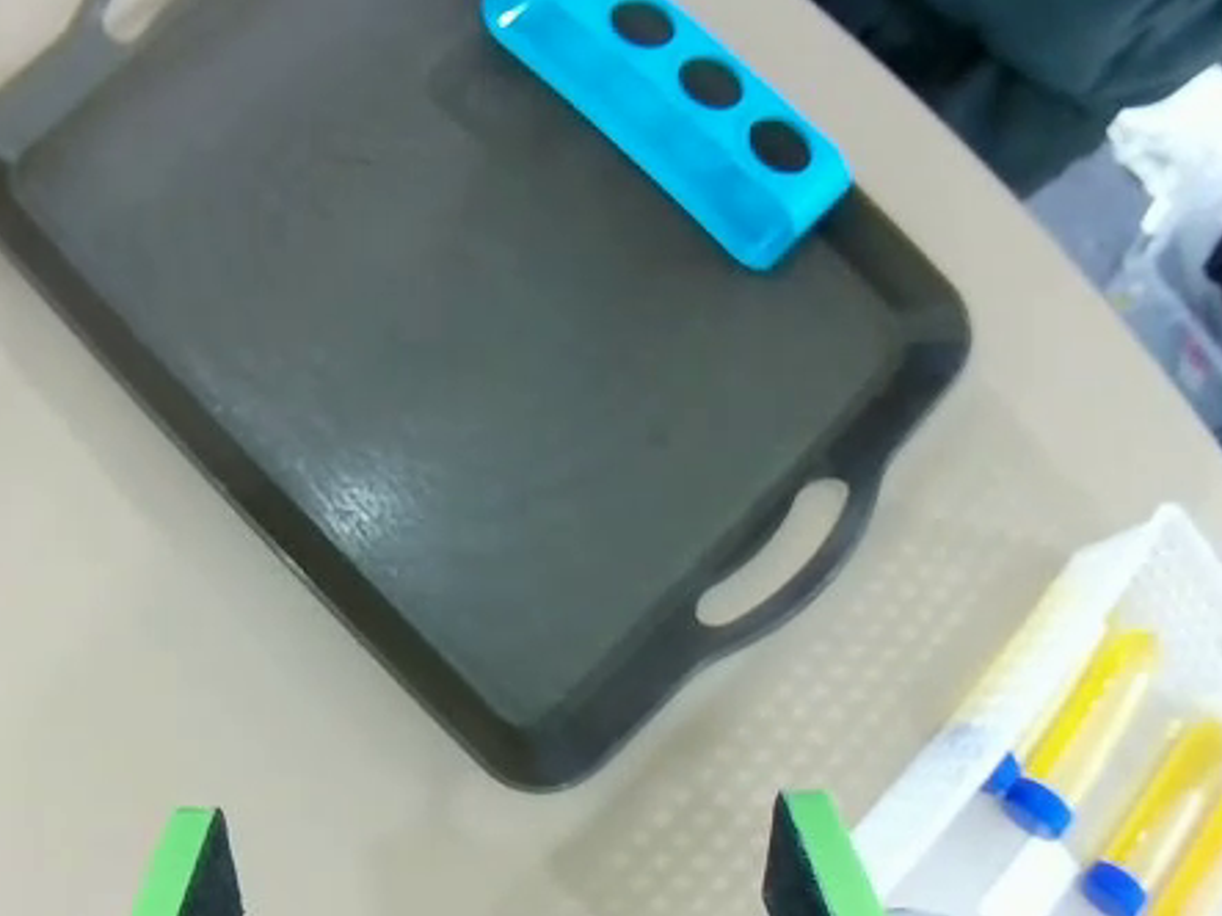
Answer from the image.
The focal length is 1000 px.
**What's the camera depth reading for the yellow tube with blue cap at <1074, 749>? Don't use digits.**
Three hundred eighty-two millimetres.

